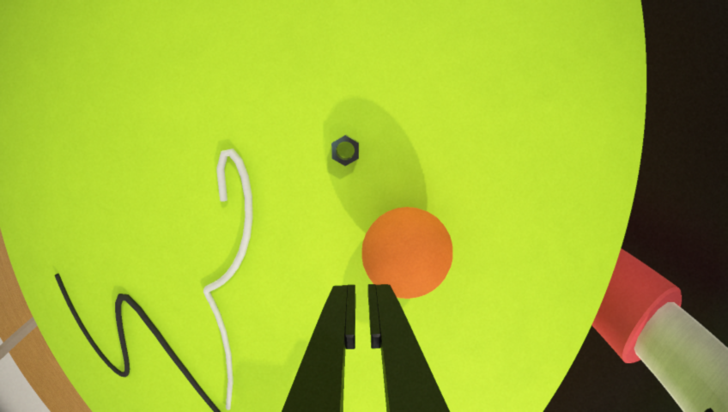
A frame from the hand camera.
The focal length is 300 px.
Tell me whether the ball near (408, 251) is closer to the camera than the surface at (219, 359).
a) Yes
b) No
a)

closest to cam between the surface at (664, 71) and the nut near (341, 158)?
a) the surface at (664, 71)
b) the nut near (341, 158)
b)

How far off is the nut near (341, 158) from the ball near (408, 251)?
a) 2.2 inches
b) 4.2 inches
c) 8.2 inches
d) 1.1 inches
a)

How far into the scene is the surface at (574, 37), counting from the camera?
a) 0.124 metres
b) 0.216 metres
a)

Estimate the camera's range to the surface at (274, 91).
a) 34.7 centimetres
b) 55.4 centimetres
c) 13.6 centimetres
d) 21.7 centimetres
c)

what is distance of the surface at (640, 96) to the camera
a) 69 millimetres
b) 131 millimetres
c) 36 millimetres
b)

